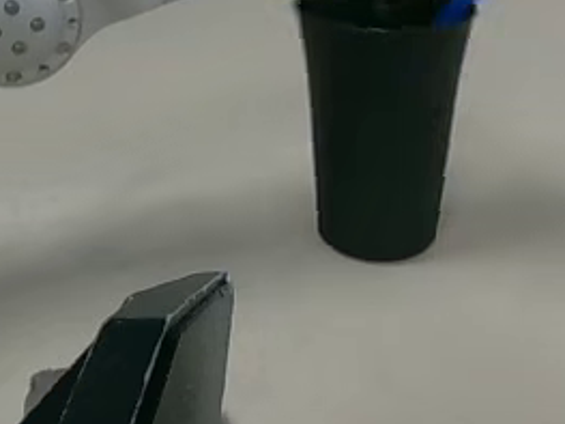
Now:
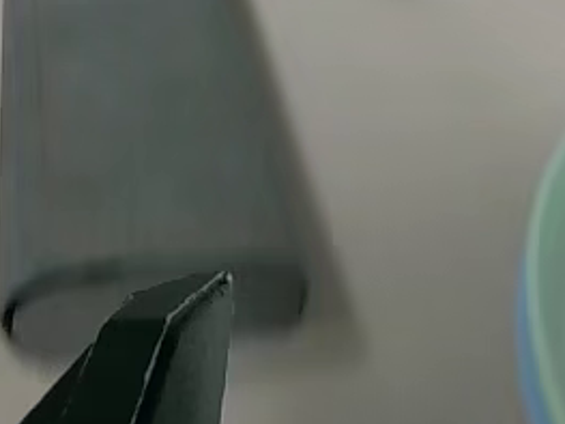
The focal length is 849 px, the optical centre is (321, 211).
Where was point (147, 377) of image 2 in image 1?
on the gripper
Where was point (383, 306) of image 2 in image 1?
out of view
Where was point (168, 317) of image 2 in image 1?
on the gripper
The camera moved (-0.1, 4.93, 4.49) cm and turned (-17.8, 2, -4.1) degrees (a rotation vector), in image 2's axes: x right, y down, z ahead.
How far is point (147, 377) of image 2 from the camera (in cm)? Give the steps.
In image 1: it moves with the camera, so can't triangulate
Estimated depth ≈ 7.2 cm
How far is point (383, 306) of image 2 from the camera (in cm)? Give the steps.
In image 1: out of view, so can't triangulate
Estimated depth ≈ 19.1 cm
